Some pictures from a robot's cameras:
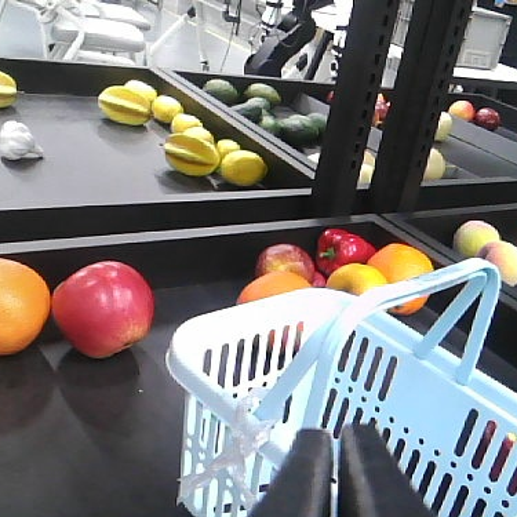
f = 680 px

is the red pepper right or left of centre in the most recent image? Right.
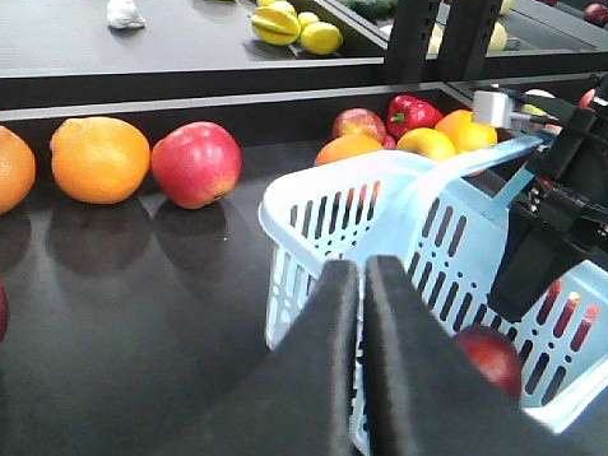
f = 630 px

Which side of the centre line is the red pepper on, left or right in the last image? Right.
